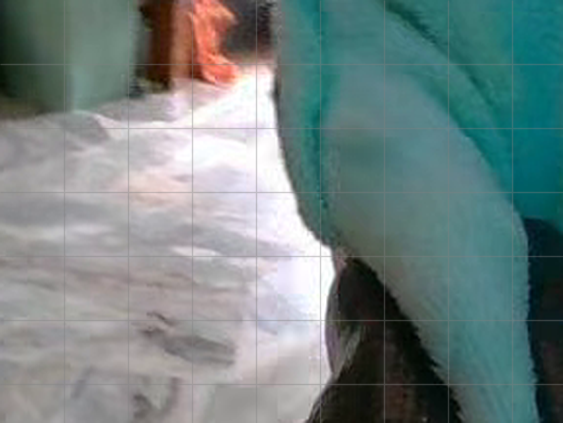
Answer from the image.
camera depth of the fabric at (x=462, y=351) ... 61 mm
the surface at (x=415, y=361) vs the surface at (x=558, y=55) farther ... the surface at (x=558, y=55)
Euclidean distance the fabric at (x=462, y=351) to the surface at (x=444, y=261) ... 9 mm
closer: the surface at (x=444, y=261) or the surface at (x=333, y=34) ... the surface at (x=444, y=261)
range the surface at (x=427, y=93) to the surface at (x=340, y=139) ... 11 mm
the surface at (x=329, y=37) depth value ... 90 mm
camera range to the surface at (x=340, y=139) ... 81 mm
